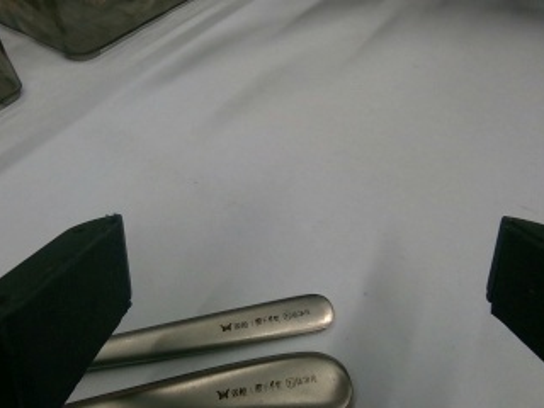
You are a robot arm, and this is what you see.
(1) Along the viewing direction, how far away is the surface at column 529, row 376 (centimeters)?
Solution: 12.3 centimeters
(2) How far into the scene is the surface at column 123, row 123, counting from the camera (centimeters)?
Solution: 17.3 centimeters
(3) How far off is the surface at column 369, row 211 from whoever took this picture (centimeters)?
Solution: 15.8 centimeters
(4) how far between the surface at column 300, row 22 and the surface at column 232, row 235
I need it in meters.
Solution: 0.176 meters
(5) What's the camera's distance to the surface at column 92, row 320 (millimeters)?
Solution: 69 millimeters
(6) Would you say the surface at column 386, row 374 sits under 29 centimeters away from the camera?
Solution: yes
